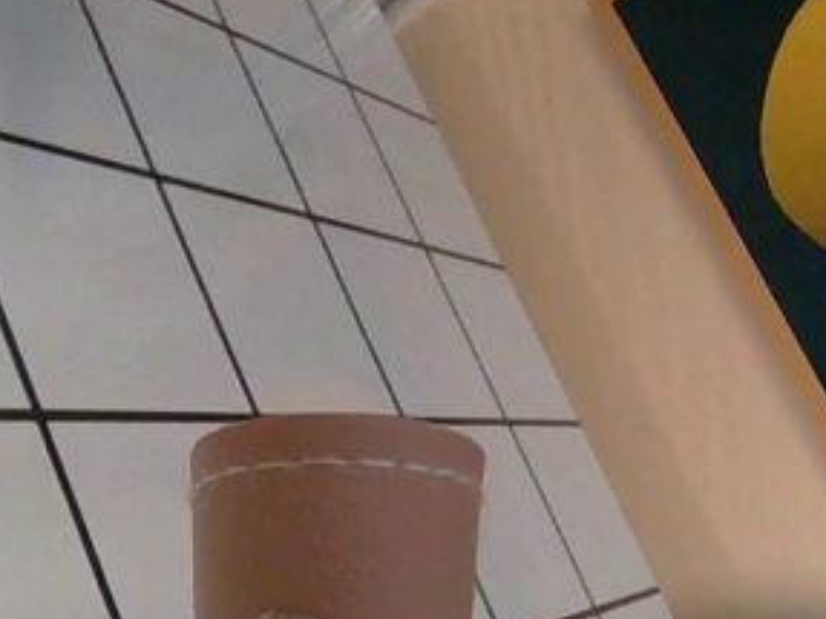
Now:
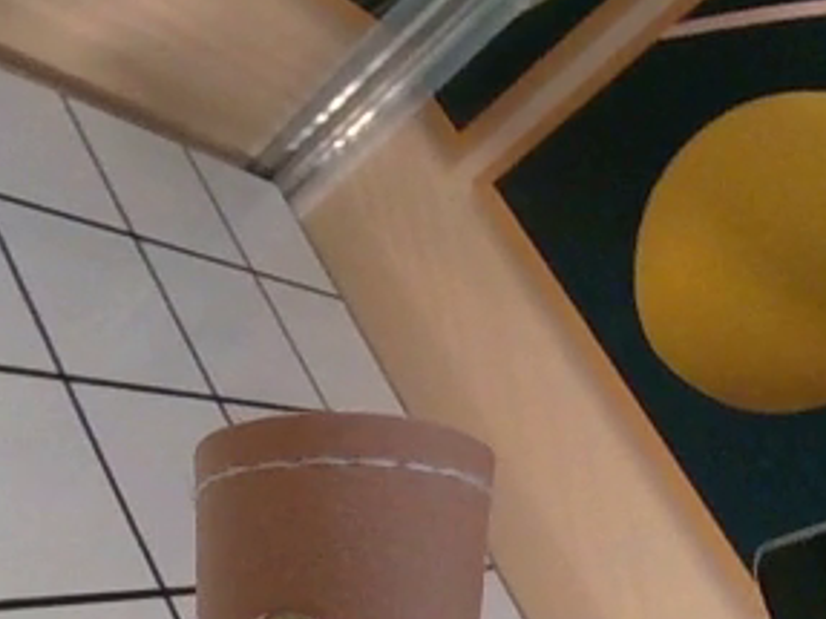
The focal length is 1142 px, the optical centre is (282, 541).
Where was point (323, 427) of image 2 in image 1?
moved
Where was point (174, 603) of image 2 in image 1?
hidden
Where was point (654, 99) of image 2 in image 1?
out of view
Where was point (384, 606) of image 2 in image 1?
moved
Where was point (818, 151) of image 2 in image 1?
out of view
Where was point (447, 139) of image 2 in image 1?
out of view
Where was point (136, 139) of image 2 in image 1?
out of view
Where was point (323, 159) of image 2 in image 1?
out of view
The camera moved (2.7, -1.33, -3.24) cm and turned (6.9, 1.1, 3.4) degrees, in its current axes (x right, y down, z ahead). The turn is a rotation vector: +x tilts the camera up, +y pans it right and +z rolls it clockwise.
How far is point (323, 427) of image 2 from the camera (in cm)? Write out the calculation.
Match in image 1: it moved, so can't triangulate
Estimated depth ≈ 7.0 cm
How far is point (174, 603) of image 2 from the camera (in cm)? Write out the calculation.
Match in image 1: hidden, so can't triangulate
Estimated depth ≈ 42.9 cm
